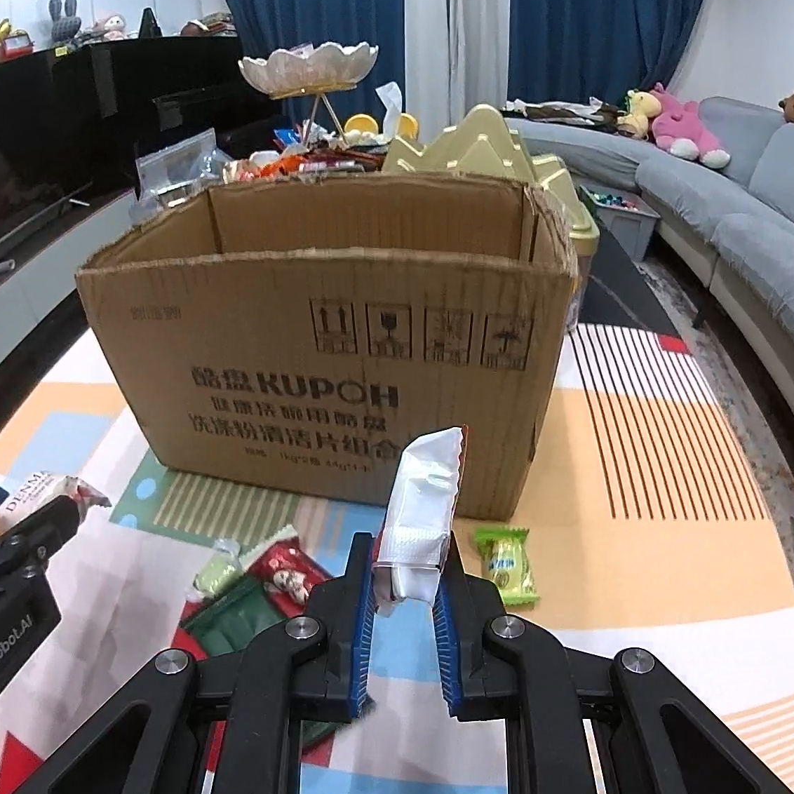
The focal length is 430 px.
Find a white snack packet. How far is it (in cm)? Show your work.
Location: (421, 513)
Edges: (386, 514), (452, 526)
Apparent span = √((452 − 386)² + (526 − 514)²) = 67 px
Physical span ≈ 1.6 cm
Depth = focal length × physical span / apparent span = 430 × 1.6 / 67 = 10.3 cm
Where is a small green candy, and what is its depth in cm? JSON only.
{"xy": [506, 566], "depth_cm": 20.5}
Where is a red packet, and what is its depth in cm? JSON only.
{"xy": [284, 569], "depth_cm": 20.2}
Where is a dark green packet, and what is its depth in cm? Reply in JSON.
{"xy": [231, 622], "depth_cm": 18.9}
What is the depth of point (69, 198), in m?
1.156
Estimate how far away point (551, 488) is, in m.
0.256
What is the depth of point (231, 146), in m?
1.537
